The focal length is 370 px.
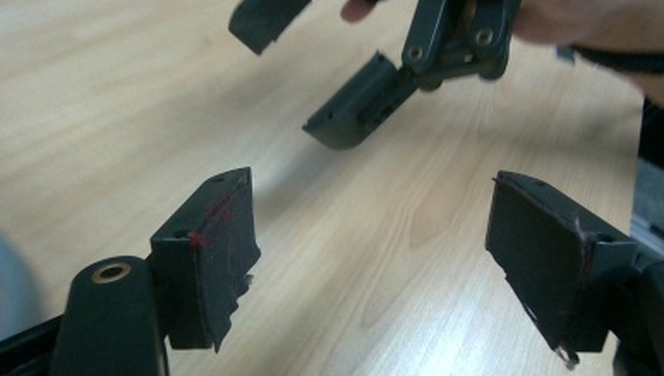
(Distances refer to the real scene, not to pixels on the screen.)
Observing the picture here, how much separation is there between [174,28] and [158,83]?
0.071 metres

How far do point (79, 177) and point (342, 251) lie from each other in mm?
151

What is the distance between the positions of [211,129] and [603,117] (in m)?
0.357

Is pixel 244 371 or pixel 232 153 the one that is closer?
pixel 244 371

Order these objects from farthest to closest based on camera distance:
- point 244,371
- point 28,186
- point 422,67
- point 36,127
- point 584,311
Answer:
point 36,127, point 28,186, point 244,371, point 422,67, point 584,311

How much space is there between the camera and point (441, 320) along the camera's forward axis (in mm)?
198

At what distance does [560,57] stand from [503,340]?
35.5cm

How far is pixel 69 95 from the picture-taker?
24.0 centimetres

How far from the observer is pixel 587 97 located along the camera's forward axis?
0.369 metres

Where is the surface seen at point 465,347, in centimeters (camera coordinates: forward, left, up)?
(19.1, -6.9, -8.2)

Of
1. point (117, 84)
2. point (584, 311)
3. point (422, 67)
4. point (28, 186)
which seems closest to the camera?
point (584, 311)

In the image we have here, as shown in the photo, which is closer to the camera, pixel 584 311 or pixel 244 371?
pixel 584 311

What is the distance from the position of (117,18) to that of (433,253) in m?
0.301

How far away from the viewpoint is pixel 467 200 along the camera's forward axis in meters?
0.253

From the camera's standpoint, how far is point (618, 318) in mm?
67

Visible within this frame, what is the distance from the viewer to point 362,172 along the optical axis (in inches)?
9.83

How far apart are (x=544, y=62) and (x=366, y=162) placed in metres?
0.277

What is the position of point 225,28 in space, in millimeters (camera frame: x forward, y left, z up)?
(318, 91, 137)

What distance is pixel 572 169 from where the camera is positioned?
294 mm

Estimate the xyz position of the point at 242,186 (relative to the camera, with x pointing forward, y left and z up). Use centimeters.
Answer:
(9.2, 2.2, 0.0)

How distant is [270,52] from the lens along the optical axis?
0.310m

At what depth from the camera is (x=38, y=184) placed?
199 millimetres

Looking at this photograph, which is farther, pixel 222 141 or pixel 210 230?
pixel 222 141
